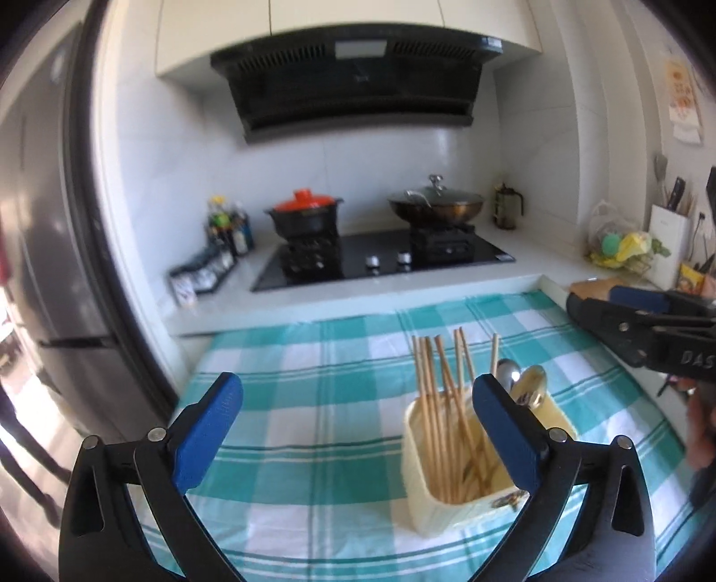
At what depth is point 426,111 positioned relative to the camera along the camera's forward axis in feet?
2.803

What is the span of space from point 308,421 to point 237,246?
0.808m

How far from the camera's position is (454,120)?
86.3 cm

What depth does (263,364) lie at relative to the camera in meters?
0.520

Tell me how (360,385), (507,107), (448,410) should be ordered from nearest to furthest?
(448,410)
(360,385)
(507,107)

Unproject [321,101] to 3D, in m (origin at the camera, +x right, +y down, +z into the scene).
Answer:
(-0.119, -0.668, 0.772)

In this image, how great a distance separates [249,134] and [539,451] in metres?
1.099

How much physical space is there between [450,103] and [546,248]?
0.637 meters

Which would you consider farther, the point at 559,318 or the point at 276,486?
the point at 559,318

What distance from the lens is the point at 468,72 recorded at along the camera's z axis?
0.682 metres

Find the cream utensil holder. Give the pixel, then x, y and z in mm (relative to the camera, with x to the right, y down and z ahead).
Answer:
[429,506], at (60, 172, 173)

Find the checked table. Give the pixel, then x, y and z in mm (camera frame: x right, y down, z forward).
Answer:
(313, 403), at (-70, 174, 424)

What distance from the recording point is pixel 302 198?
31.06 inches

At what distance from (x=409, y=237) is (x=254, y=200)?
0.638m

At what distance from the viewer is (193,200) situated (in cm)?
82.1

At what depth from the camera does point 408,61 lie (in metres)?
0.664

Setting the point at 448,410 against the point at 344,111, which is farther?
the point at 344,111

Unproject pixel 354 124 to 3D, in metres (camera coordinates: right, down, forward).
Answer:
(-0.006, -0.624, 0.865)

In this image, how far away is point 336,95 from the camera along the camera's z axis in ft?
2.496
